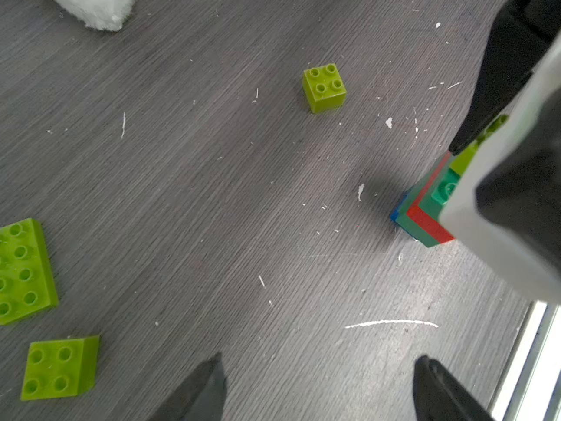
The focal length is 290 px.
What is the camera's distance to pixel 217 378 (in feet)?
0.315

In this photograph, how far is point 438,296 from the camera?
23.2 centimetres

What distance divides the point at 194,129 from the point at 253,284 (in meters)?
0.138

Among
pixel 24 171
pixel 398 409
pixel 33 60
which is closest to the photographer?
pixel 398 409

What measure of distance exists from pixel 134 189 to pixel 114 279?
0.222ft

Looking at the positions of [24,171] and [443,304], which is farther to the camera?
[24,171]

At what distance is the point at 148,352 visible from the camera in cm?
22.1

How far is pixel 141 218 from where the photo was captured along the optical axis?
0.246 metres

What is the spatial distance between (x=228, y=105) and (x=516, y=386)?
33.2 centimetres

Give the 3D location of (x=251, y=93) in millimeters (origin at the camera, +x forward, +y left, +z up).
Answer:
(279, 25, 103)

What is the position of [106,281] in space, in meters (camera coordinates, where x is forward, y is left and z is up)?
(0.234, 0.128, -0.050)

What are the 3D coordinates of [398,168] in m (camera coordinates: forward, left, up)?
(0.261, -0.112, 0.037)

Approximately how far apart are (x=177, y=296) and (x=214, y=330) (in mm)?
37

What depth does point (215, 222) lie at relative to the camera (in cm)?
24.6

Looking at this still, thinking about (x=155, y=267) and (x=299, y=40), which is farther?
(x=299, y=40)

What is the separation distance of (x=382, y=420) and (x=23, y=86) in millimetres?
388

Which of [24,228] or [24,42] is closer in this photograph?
[24,228]

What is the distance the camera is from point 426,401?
0.248 ft

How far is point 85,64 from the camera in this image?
0.928 feet

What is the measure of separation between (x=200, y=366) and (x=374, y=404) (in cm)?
17.6

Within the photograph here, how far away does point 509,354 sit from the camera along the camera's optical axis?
22.0 cm

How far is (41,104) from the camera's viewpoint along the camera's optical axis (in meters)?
0.272

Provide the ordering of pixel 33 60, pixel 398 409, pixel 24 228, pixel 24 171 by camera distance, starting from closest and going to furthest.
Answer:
pixel 398 409
pixel 24 228
pixel 24 171
pixel 33 60
